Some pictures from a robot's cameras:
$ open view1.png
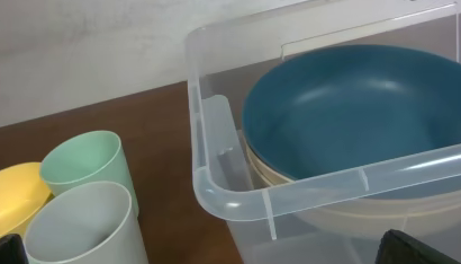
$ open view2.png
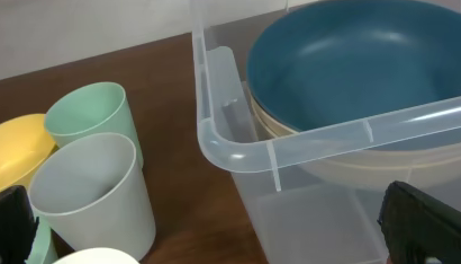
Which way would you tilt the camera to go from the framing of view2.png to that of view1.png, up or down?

Up

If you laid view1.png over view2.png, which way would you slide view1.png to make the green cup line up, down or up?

Up

